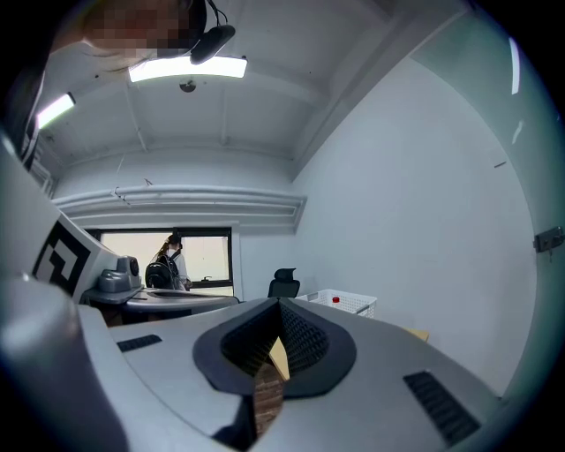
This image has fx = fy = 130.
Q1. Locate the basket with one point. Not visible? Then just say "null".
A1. (342,303)

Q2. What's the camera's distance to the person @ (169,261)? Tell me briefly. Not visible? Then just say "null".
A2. Its depth is about 1.611 m.

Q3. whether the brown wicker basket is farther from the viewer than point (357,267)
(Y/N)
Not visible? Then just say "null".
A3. null

